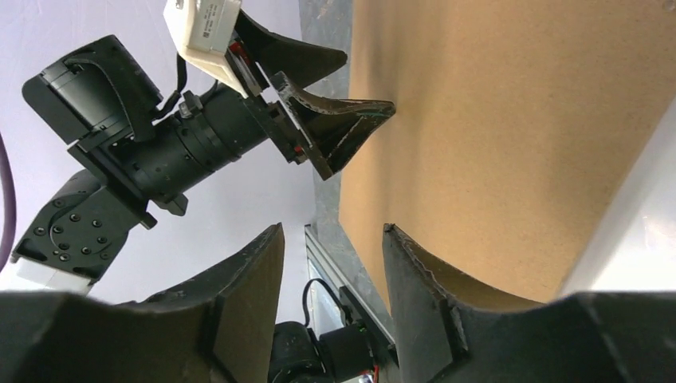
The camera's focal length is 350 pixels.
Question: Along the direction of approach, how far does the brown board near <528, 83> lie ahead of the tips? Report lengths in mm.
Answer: 78 mm

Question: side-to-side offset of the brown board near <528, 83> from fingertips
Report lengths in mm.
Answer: right by 104 mm

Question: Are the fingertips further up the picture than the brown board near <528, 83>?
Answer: no

